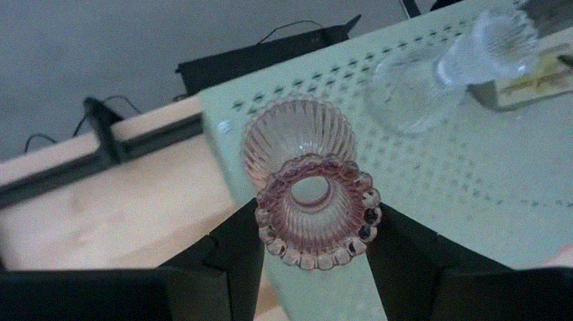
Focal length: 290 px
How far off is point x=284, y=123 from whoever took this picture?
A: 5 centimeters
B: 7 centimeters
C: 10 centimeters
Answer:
C
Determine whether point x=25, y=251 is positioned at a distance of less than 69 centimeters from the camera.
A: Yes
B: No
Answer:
A
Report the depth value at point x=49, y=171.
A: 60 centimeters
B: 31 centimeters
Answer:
B
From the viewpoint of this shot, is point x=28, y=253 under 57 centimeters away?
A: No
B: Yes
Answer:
B
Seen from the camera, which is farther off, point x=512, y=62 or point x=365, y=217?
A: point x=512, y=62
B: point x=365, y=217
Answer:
A
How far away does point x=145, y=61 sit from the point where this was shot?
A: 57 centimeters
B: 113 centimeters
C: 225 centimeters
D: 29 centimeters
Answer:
B
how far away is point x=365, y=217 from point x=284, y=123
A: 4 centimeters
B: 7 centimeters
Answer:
A
